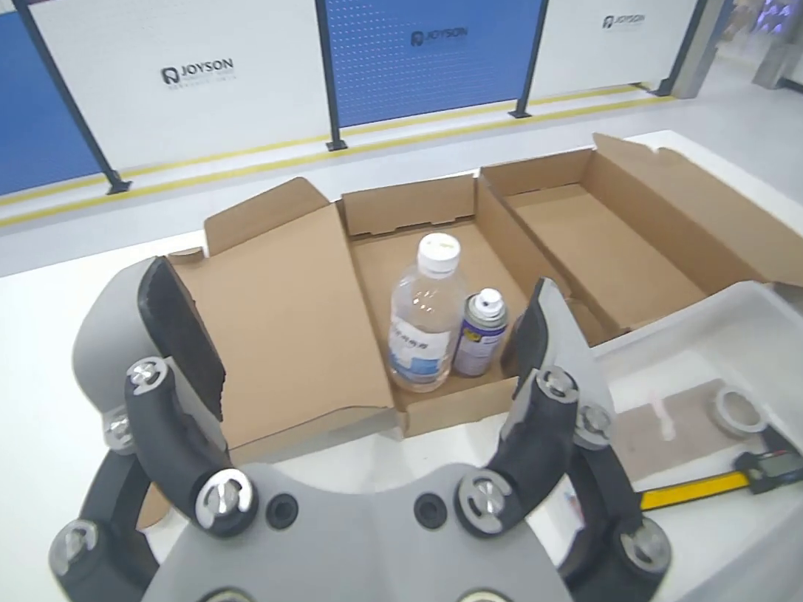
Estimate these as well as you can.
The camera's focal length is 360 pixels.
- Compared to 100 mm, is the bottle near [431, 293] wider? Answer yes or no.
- No.
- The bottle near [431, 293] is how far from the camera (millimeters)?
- 282 mm.
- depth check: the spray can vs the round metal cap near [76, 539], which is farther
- The spray can.
